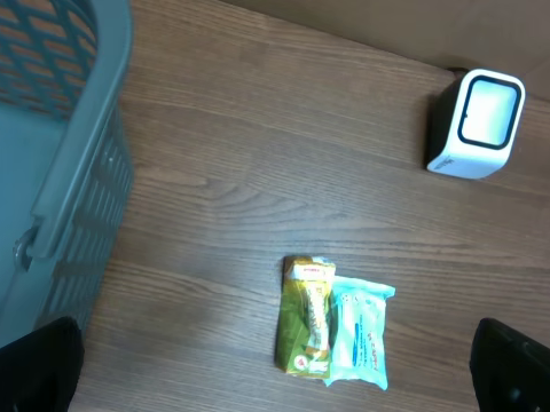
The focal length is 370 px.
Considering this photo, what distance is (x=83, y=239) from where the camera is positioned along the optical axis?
0.951ft

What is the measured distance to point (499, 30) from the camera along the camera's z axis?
46.6 cm

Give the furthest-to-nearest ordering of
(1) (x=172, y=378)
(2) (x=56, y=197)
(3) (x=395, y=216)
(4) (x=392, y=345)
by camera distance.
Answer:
(3) (x=395, y=216), (4) (x=392, y=345), (1) (x=172, y=378), (2) (x=56, y=197)

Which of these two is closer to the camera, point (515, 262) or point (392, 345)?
point (392, 345)

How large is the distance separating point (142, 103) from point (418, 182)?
0.385 m

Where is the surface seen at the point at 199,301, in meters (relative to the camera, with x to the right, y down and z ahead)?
(-0.090, 0.115, 0.445)

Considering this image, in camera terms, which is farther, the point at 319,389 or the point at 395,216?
the point at 395,216

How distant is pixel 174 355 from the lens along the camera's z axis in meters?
0.431

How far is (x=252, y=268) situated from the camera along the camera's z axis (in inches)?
18.18

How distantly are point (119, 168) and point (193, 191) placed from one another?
0.441 feet

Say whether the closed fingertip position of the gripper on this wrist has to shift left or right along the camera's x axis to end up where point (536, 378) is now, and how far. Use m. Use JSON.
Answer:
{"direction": "right", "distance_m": 0.050}

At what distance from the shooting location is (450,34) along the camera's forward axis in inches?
19.32

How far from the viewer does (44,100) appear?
0.381 metres

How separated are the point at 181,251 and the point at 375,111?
0.325 meters

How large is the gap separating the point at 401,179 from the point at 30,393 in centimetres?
49.9

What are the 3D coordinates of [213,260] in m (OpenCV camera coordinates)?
(-0.075, 0.067, 0.456)

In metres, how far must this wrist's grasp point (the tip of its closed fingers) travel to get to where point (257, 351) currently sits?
0.379

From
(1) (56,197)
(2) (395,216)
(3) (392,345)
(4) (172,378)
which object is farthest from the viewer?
(2) (395,216)

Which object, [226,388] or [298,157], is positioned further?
[298,157]

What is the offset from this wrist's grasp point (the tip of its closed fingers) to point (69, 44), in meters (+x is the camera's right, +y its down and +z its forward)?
(-0.144, -0.149, 0.166)

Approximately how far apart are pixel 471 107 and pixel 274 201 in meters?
0.274

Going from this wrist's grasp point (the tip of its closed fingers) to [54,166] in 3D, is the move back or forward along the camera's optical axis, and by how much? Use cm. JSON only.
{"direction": "forward", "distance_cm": 8.2}

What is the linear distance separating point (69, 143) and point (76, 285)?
17.6 centimetres

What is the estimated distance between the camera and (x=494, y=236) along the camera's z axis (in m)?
0.523

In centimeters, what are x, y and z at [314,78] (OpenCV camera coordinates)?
(5.5, -17.8, 52.0)

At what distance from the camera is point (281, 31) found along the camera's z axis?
0.524 meters

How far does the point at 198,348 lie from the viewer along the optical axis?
436 mm
